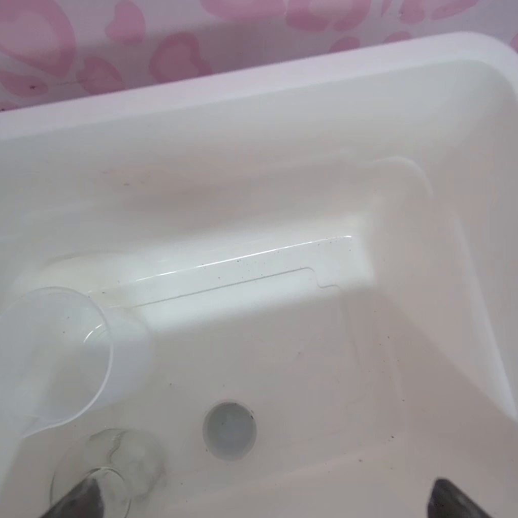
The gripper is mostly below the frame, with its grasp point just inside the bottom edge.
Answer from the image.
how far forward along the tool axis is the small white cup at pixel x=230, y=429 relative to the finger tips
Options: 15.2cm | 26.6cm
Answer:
15.2cm
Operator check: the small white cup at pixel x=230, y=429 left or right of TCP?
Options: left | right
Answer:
left
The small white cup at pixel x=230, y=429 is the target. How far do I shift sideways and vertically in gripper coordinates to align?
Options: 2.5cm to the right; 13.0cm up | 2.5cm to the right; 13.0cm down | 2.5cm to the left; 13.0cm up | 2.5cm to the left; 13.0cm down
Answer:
2.5cm to the left; 13.0cm down
